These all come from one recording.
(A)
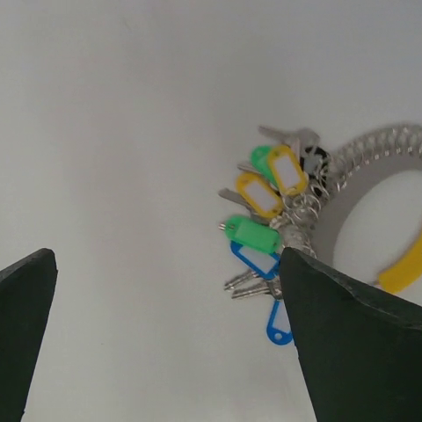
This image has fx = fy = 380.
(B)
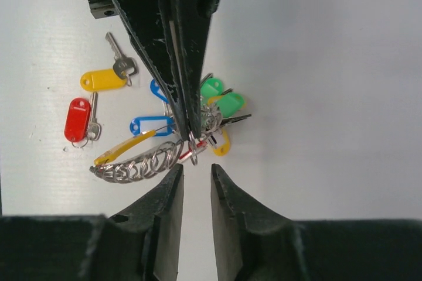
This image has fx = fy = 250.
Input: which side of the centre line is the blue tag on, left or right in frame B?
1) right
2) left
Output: 2
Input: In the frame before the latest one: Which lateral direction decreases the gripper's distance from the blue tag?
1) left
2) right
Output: 2
